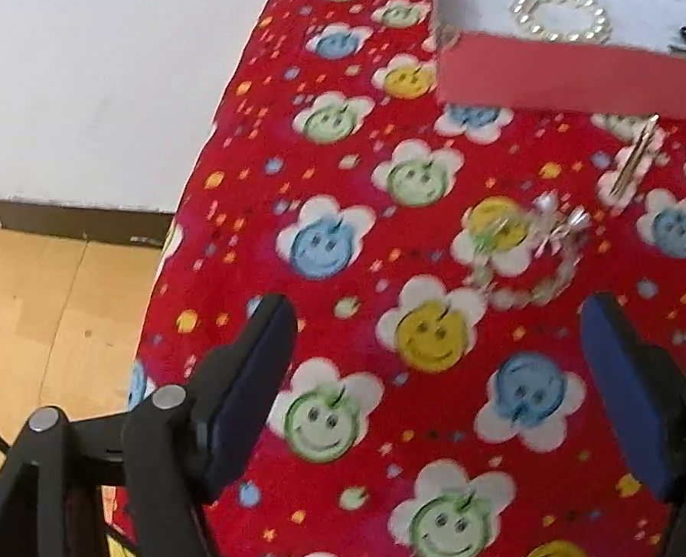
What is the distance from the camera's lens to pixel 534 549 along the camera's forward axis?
132mm

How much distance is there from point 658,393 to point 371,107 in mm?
203

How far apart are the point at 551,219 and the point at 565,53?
80 mm

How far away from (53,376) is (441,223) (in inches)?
34.03

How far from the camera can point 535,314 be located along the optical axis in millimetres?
172

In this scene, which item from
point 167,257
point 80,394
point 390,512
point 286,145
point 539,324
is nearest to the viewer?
point 390,512

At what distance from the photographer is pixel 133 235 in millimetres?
839

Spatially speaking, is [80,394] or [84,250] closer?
[80,394]

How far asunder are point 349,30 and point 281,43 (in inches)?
1.78

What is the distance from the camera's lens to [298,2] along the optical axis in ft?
0.971

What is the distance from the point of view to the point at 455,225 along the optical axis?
0.195 metres

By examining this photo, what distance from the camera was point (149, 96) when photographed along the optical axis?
0.532m

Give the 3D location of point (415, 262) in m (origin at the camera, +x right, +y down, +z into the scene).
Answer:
(0.029, -0.006, 0.189)

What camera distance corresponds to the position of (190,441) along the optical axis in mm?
76

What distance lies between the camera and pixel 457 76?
20.9 centimetres

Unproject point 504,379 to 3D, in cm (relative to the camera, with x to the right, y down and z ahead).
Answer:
(5.7, 3.9, 16.3)

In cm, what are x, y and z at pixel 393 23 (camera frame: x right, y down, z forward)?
(2.9, -16.5, 27.2)

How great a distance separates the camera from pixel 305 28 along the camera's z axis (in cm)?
27.8

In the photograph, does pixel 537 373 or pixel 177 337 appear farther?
pixel 177 337

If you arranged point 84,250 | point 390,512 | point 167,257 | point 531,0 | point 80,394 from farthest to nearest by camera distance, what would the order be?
point 84,250, point 80,394, point 531,0, point 167,257, point 390,512

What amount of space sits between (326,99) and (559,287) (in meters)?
0.154

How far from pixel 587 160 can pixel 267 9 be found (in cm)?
24.8

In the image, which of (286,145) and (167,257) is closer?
(167,257)
